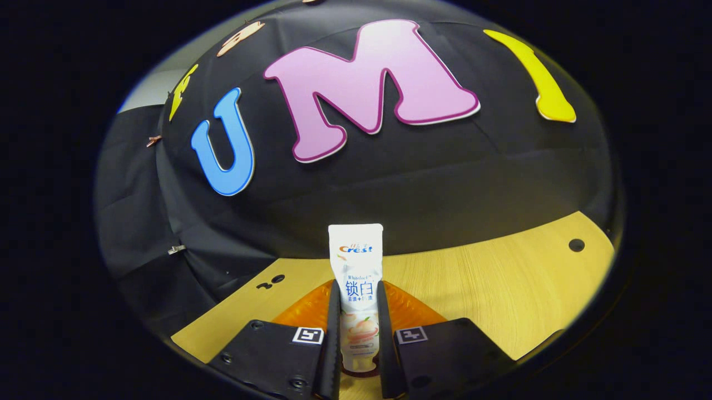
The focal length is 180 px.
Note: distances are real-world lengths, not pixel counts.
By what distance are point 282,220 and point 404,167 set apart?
1.165 feet

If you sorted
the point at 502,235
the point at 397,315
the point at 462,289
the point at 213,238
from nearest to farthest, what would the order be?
the point at 397,315, the point at 462,289, the point at 502,235, the point at 213,238

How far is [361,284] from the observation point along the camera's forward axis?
0.127 m

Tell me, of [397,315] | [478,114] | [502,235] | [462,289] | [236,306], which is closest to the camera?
[397,315]

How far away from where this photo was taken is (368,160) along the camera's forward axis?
31.7 cm

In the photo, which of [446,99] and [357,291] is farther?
[446,99]

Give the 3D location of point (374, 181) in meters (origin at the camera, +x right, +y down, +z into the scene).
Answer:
(0.034, -0.050, 0.339)

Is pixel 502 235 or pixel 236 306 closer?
pixel 502 235

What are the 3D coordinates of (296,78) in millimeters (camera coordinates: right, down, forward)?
(-120, -286, 254)

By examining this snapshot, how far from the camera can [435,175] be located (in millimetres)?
301

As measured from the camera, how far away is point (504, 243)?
316 millimetres

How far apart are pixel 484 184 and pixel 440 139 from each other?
5.29 inches

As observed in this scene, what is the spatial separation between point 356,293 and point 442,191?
275 millimetres

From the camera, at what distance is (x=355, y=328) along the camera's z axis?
108 mm

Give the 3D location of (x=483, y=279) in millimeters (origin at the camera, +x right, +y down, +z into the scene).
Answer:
(253, 168, 261)

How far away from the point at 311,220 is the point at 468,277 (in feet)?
1.302

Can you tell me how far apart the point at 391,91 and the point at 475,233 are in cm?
38.8

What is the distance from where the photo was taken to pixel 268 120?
0.312m

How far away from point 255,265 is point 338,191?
60.4cm

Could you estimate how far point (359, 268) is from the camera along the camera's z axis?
0.132m

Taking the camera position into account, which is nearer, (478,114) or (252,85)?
(478,114)

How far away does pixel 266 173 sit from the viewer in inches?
15.12

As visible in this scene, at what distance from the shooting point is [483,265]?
0.971 ft
